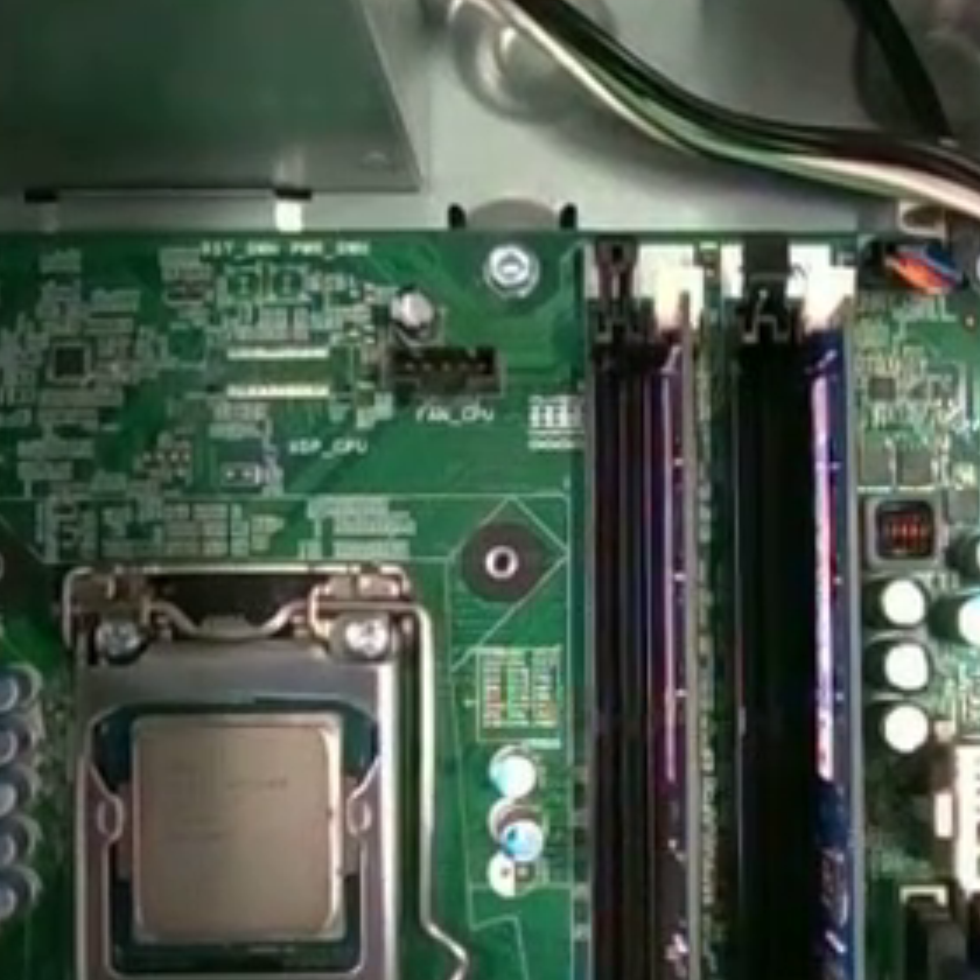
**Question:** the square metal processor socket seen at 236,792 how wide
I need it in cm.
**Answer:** 2.9

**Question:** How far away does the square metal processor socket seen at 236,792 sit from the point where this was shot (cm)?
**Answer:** 19.7

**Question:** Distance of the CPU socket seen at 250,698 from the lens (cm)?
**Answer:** 19.8

